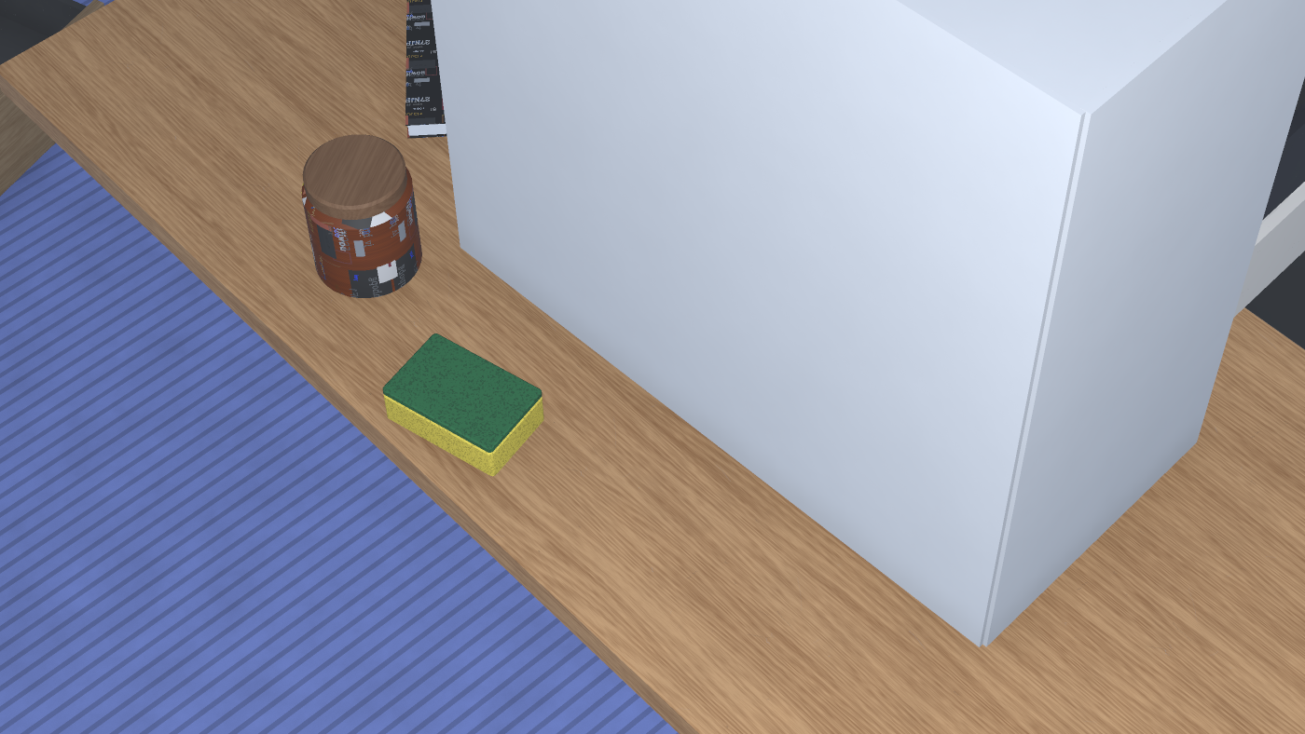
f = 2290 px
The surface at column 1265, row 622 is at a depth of 1.53 meters.
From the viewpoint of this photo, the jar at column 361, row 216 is 1.65 meters away.
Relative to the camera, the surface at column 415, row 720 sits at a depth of 2.23 meters.
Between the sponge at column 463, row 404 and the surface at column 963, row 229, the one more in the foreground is the surface at column 963, row 229.
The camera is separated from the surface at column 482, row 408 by 1.61 meters.
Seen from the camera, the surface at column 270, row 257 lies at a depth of 1.75 meters.
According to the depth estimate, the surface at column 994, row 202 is 1.22 meters from the camera.
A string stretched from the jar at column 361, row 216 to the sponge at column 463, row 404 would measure 0.16 meters.
